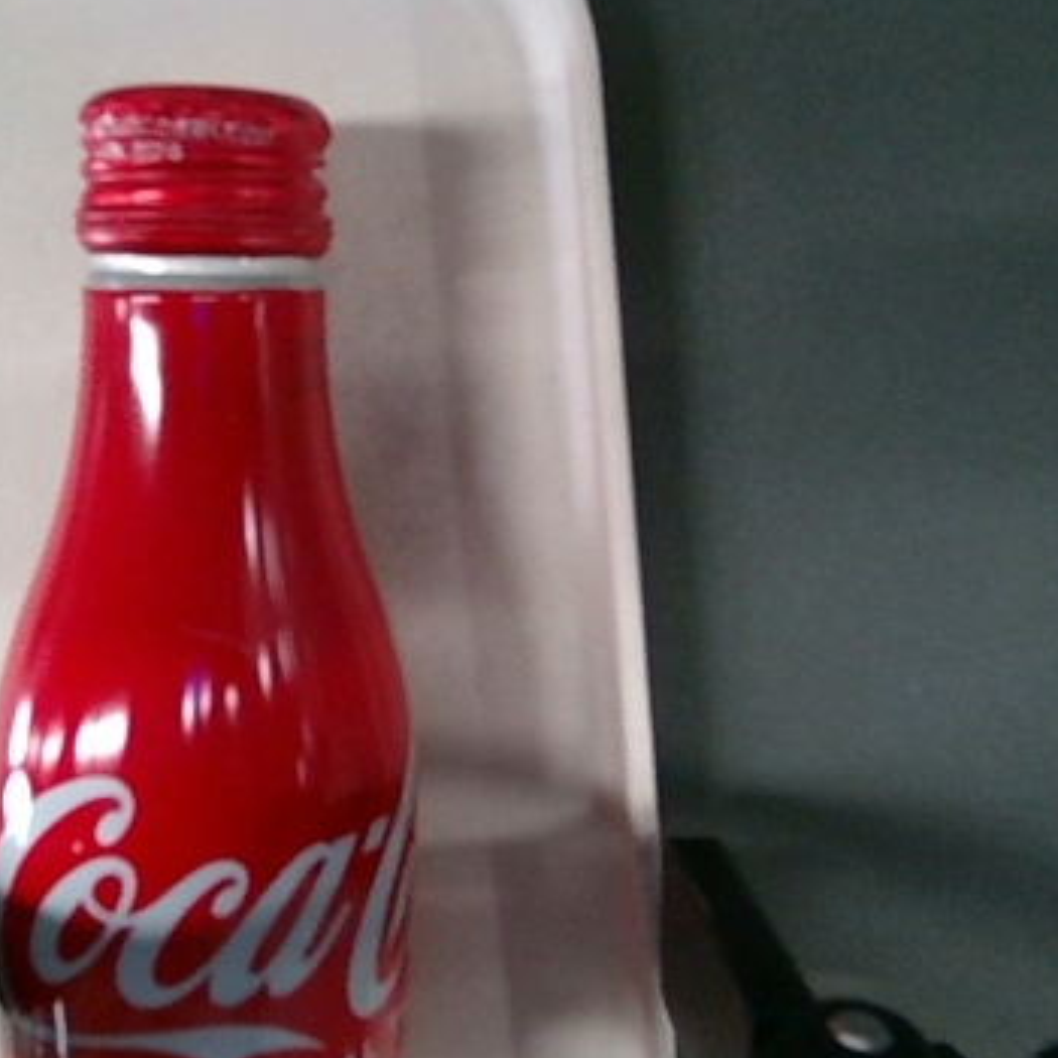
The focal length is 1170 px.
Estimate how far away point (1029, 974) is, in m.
0.16
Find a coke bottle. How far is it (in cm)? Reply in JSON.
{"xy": [201, 748], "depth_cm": 12.5}
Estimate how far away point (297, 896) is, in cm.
12.9
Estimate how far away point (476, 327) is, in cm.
16.1
